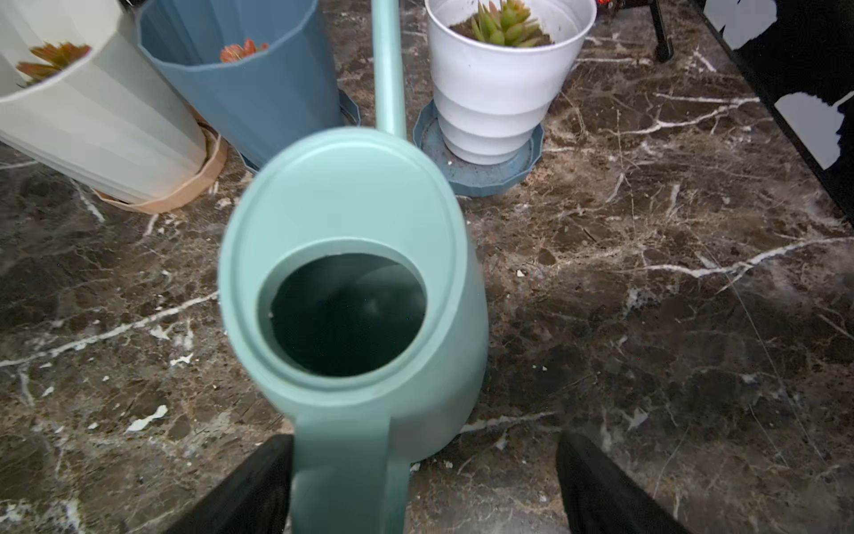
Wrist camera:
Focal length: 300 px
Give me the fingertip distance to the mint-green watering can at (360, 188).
0.081 meters.
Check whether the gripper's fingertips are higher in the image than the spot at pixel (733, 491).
Yes.
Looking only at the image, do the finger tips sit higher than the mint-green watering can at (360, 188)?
No.
